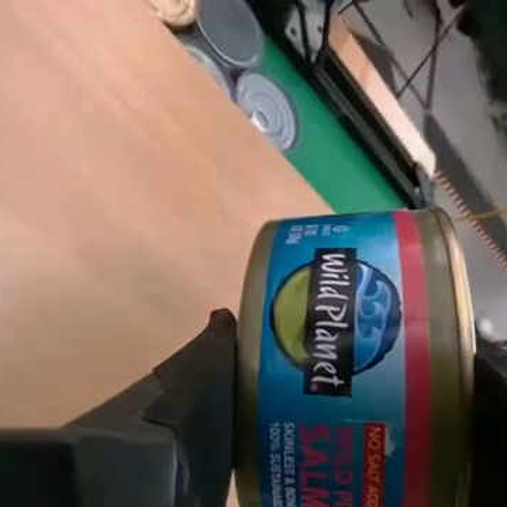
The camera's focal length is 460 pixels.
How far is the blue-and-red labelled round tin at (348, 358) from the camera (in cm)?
8.6
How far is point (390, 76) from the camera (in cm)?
286.4
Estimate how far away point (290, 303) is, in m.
0.093
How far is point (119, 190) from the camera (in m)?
0.179
